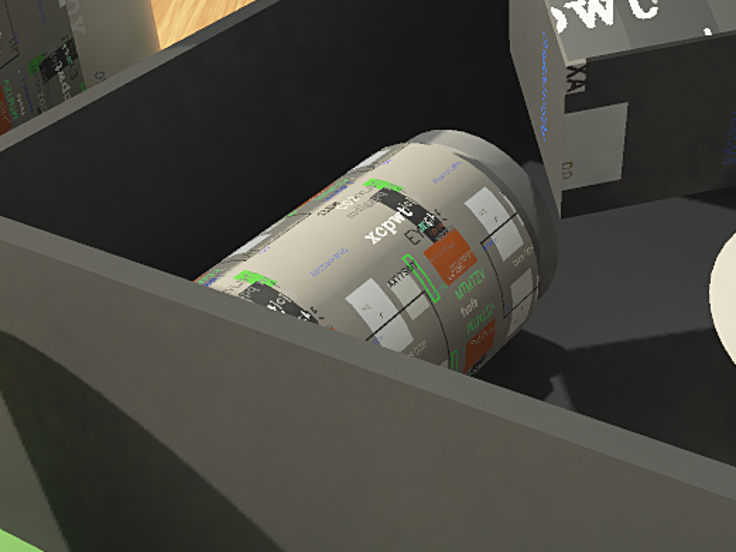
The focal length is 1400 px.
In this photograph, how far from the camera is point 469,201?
1.454 ft

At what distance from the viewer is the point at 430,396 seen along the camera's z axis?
285 millimetres

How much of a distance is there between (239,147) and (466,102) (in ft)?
0.467

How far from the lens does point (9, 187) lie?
40.9 cm

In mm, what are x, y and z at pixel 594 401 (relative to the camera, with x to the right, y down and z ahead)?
(76, 42, 464)

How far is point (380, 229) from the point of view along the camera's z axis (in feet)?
1.390

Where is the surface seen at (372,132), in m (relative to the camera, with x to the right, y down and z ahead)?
(0.002, -0.056, 0.544)

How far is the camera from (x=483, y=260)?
437 mm

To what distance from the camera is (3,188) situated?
1.336 feet

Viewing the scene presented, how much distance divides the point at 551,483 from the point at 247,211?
0.244m

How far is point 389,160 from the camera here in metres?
0.457

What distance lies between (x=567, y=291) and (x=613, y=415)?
0.253 feet

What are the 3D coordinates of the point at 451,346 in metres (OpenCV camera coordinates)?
(0.025, 0.022, 0.426)

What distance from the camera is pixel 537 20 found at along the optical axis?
0.390 meters

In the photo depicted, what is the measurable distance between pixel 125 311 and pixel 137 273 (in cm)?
1.0

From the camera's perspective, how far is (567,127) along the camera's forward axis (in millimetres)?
381
